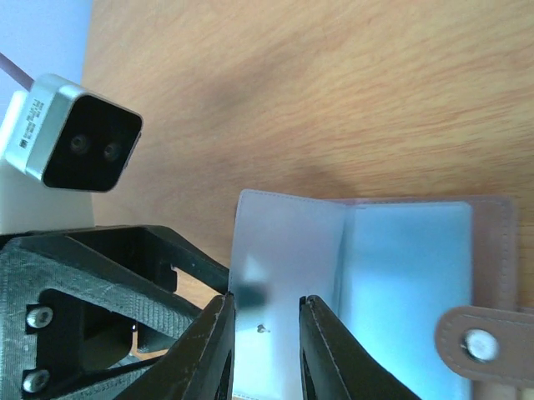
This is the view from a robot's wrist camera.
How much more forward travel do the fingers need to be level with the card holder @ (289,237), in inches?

1.7 inches

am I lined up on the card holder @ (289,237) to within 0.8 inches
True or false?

True

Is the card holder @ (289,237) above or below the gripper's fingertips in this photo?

Above

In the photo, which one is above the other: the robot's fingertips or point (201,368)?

The robot's fingertips

